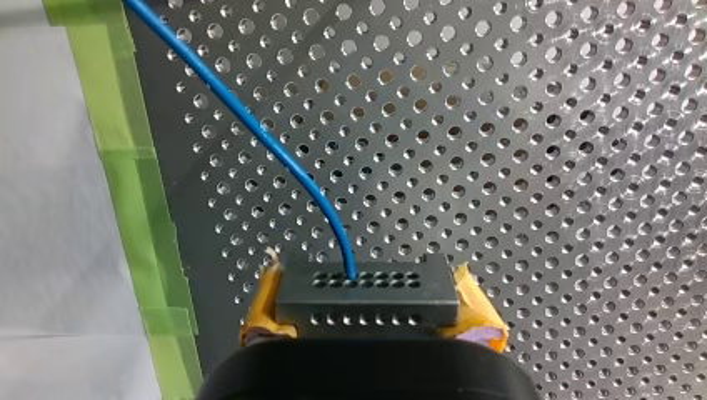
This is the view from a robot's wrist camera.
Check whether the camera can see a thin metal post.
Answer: No
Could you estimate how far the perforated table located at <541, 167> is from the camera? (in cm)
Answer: 32.9 centimetres
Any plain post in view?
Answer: No
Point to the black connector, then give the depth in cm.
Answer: <367, 292>, 11.3 centimetres
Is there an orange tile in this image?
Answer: No
